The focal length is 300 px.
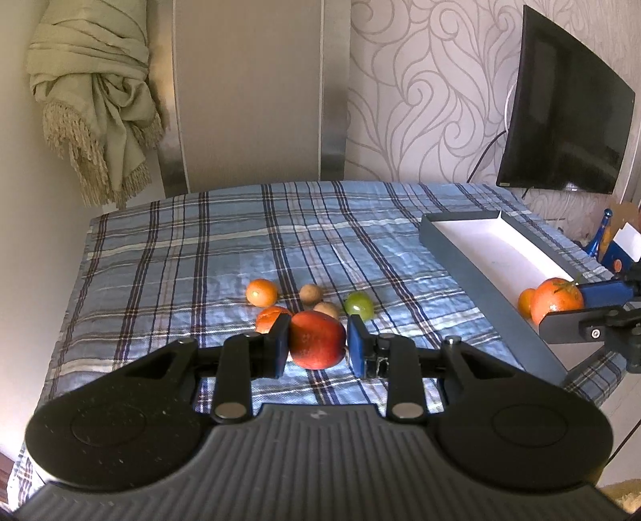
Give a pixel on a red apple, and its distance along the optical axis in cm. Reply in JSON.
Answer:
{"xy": [317, 339], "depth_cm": 13.5}

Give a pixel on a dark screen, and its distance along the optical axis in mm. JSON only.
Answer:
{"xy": [561, 132], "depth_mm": 657}

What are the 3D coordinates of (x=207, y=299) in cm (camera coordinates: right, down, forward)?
(-12.9, 5.5, 32.5)

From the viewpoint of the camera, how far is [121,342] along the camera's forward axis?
0.853ft

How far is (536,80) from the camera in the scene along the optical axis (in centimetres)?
54.6

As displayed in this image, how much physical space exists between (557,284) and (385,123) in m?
0.612

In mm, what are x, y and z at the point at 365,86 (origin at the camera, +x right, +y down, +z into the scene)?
(103, -371, 596)

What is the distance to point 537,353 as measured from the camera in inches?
8.52

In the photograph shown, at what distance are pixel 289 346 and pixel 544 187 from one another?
3.351ft

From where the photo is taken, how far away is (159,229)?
43.4 cm

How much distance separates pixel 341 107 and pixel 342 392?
20.70 inches

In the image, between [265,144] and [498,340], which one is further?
[265,144]

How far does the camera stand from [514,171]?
706 mm

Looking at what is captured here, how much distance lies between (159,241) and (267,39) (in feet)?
1.365

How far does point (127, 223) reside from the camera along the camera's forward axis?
42.8 centimetres

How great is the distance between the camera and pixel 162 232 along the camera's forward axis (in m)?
0.431

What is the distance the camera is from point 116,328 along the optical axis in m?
0.275

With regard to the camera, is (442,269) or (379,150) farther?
(379,150)

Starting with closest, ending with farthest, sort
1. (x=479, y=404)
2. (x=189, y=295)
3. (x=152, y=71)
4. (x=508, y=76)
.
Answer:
1. (x=479, y=404)
2. (x=189, y=295)
3. (x=152, y=71)
4. (x=508, y=76)
